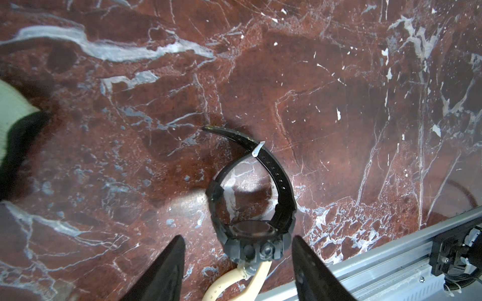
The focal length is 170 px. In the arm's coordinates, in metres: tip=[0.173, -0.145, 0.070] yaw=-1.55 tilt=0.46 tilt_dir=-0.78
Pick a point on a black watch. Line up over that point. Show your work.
Black watch: at (252, 242)
Spot straight below the gripper: (217, 198)
Gap right in the image ≈ 0.015 m
Gap up in the image ≈ -0.013 m
Image right, in the arm's axes = (cos(yaw), sin(yaw)) = (cos(-1.55), sin(-1.55)) = (0.021, -1.000)
Image up, in the arm's axes = (-sin(yaw), cos(yaw)) = (1.000, 0.021)
Move = gap right × image right + gap up × image up = 0.015 × (0.021, -1.000) + (-0.013) × (1.000, 0.021) = (-0.013, -0.015) m
New position = tip + move = (0.173, -0.145) + (-0.013, -0.015) = (0.160, -0.160) m
Distance to move = √((-0.013)² + (-0.015)²) = 0.01985 m
Lined up already (within 0.02 m)? 0.01985 < 0.02, so yes
